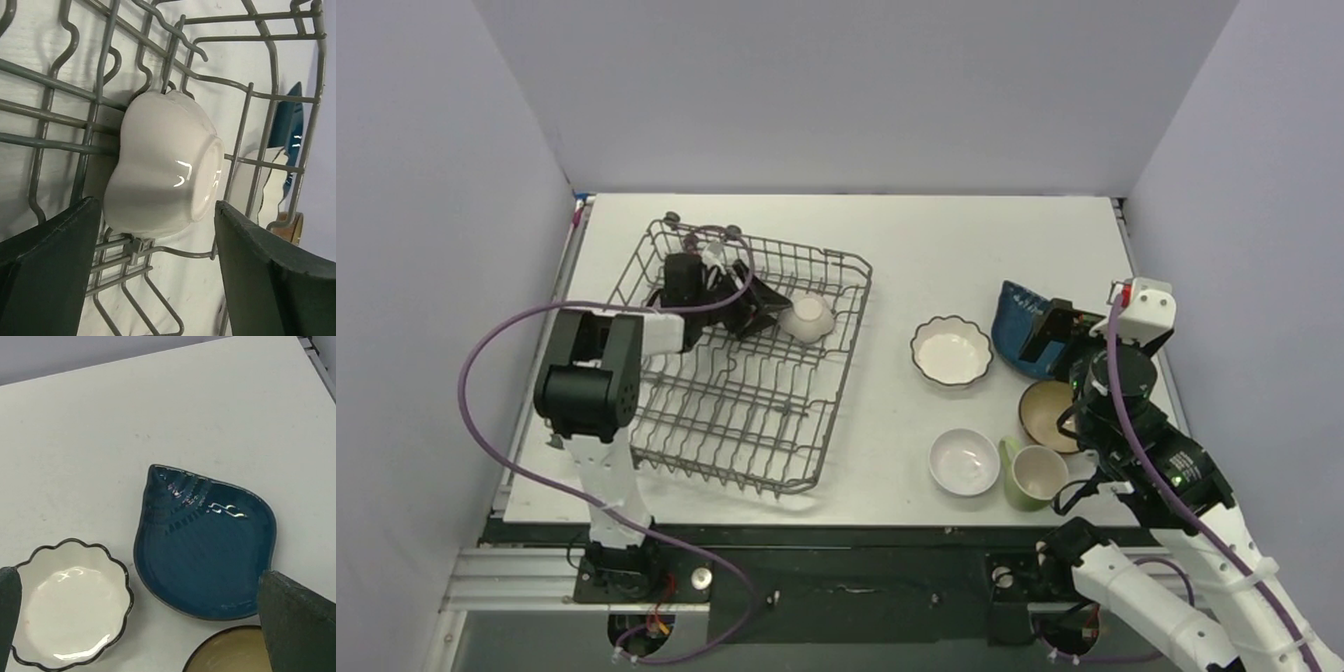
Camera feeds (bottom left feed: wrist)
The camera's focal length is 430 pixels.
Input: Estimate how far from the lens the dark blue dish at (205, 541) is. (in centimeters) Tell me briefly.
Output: The camera sees the dark blue dish at (205, 541) at a depth of 48 centimeters.
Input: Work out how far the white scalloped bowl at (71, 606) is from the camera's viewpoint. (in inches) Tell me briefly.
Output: From the viewpoint of this photo, the white scalloped bowl at (71, 606) is 18 inches away.
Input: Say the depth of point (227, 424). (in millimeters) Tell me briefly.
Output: From the lens, point (227, 424) is about 598 millimeters away.
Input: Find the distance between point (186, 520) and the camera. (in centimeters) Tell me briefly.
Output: The range from the camera to point (186, 520) is 50 centimeters.
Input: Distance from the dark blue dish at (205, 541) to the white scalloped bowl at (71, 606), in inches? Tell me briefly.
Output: The white scalloped bowl at (71, 606) and the dark blue dish at (205, 541) are 6 inches apart.
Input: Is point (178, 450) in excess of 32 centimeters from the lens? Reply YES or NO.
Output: YES.
